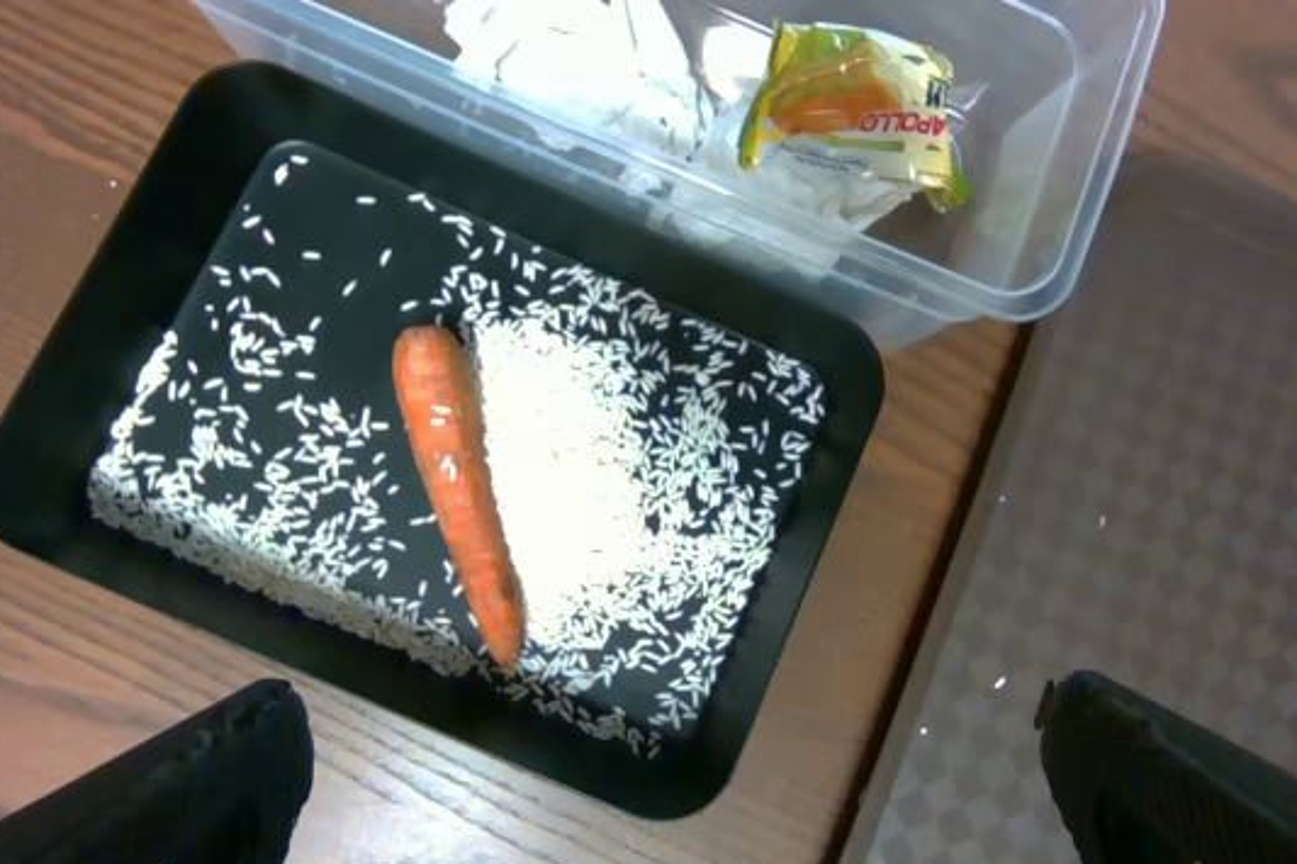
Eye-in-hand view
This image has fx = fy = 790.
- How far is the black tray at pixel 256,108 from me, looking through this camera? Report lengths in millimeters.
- Somewhere near 298 millimeters.
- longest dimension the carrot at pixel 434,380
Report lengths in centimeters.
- It's about 13 centimeters long.
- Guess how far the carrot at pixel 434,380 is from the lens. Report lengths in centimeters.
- It's 28 centimeters away.
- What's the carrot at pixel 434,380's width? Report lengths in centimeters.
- Looks like 2 centimeters.
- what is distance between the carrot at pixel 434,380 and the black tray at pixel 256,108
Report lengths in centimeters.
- Roughly 13 centimeters.
